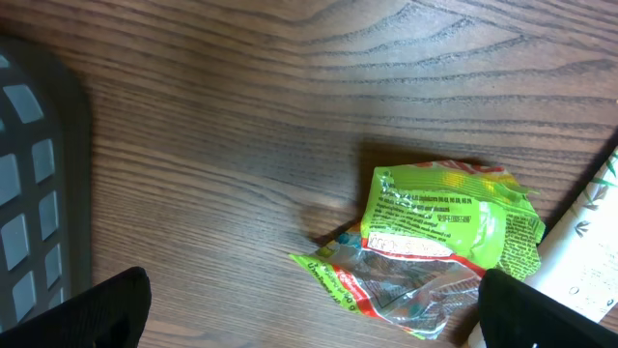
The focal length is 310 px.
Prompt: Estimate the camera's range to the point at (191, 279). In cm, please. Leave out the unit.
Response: 25.9

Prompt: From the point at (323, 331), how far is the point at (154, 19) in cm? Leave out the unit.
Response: 26.5

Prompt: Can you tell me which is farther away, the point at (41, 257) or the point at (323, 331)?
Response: point at (323, 331)

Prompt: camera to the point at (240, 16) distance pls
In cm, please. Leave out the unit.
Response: 17.7

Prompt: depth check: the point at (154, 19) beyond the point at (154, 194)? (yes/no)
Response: No

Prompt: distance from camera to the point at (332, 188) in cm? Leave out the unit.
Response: 21.7

